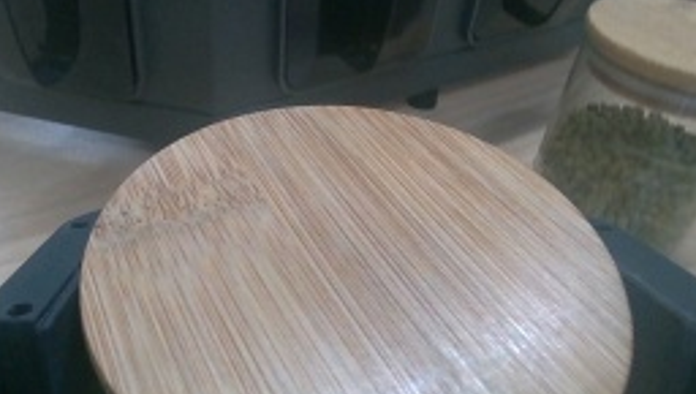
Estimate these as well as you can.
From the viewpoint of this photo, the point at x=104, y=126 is 0.225 metres away.
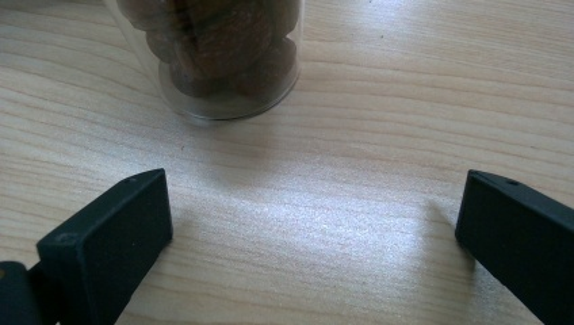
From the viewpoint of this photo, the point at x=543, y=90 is 0.167 metres away.
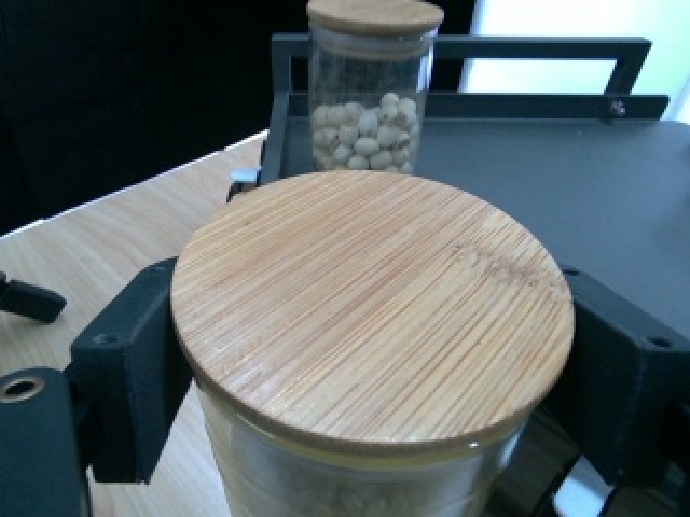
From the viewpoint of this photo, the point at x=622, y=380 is 0.070 metres away.
